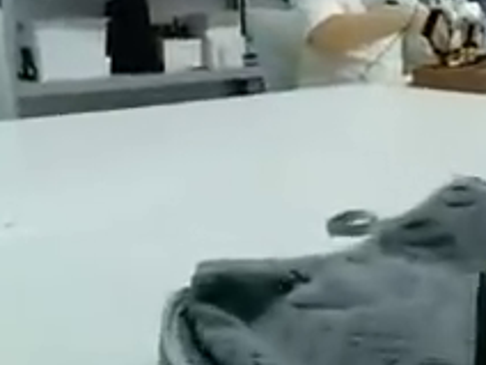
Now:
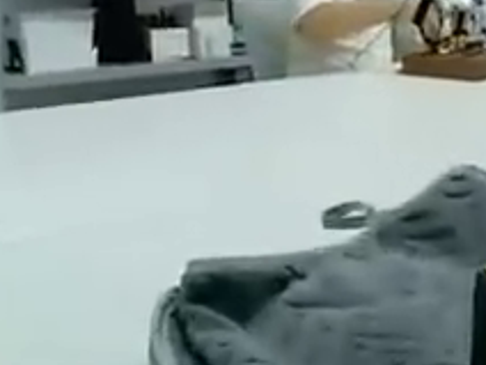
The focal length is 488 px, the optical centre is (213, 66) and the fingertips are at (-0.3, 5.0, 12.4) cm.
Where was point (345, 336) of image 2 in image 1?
[344, 334]
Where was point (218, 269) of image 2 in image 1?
[226, 271]
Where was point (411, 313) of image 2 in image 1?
[407, 314]
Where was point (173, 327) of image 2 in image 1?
[182, 325]
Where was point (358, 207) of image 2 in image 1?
[362, 216]
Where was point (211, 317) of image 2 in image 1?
[219, 316]
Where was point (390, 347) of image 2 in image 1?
[382, 346]
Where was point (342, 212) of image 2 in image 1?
[347, 219]
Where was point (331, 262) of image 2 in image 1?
[333, 267]
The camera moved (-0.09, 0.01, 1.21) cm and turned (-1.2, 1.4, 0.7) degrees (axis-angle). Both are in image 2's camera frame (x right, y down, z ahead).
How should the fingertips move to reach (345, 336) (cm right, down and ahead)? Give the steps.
Same point in image 1: (344, 334)
Lens distortion: large, but it mostly cancels out here
Corrected for the turn = (344, 334) rotated by (1.2, -1.4, -0.7) degrees = (333, 318)
Shift in y = 318 − 336 = -18 px
Pixels from centre = 318 − 66 = 252 px
Depth = (focal length × move down − pixels from centre × move ahead) / shift = (488 × 0.01 − 252 × 1.21) / (-18) = (4.88 − 304.92) / (-18) = -300.04 / (-18) = 16.7 cm
Right of the camera ≈ 5.2 cm
Down from the camera ≈ 10.7 cm
From the fingertips = (right, down, depth) − fingertips = (5.2, 10.7, 16.7) − (-0.3, 5.0, 12.4) = (5.5, 5.7, 4.3) cm
If I closed now, would that point be between the fingertips? no
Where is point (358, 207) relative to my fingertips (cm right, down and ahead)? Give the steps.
Same point in image 1: (362, 216)
Lens distortion: too large to triangulate
Depth ≈ 28.6 cm
Right of the camera ≈ 9.1 cm
Down from the camera ≈ 8.8 cm
From the fingertips = (right, down, depth) − fingertips = (9.1, 8.8, 28.6) − (-0.3, 5.0, 12.4) = (9.4, 3.8, 16.2) cm
If I closed now, would that point be between the fingertips? no
